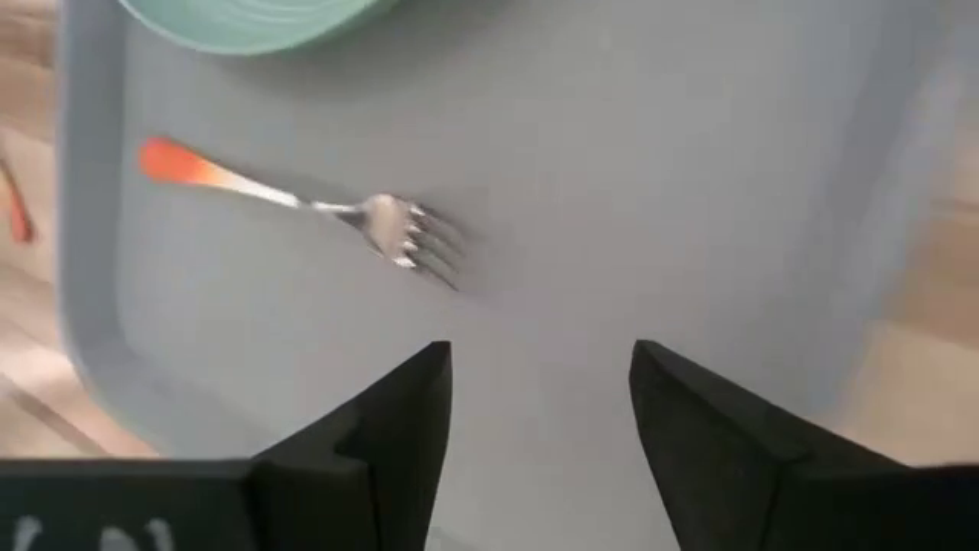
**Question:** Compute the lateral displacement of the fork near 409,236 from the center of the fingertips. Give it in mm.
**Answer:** left 45 millimeters

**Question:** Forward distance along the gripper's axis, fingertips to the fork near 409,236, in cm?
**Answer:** ~9 centimeters

